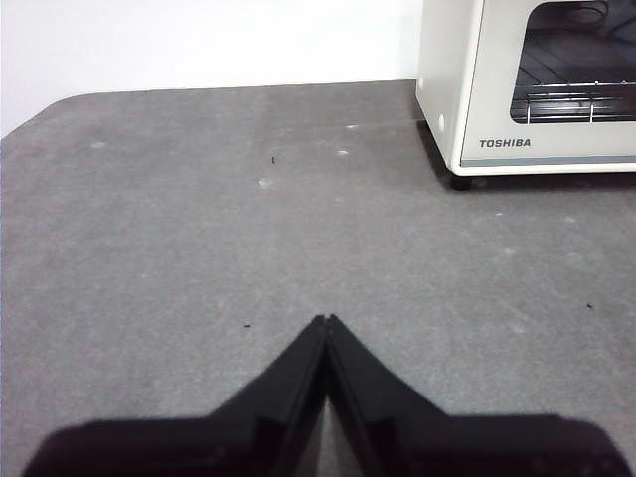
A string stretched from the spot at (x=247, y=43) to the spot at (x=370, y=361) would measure 25.8 in.
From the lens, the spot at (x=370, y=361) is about 3.9 in away.
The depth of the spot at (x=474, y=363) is 10.0 in.
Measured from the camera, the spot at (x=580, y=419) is 8.8 in away.
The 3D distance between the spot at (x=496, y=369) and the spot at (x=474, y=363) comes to 0.5 in.
